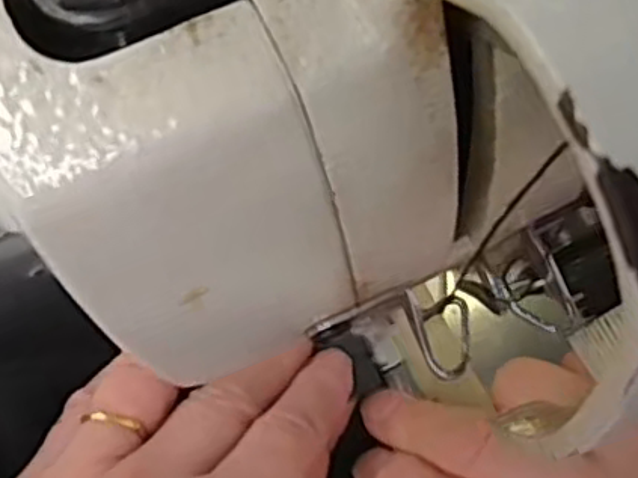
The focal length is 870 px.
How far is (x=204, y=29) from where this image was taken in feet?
0.27

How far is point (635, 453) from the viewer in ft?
0.69

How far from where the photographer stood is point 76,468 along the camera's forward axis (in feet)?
0.72

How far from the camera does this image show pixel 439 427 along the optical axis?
0.812 ft

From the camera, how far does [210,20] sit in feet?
0.26

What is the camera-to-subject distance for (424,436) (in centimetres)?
25.1
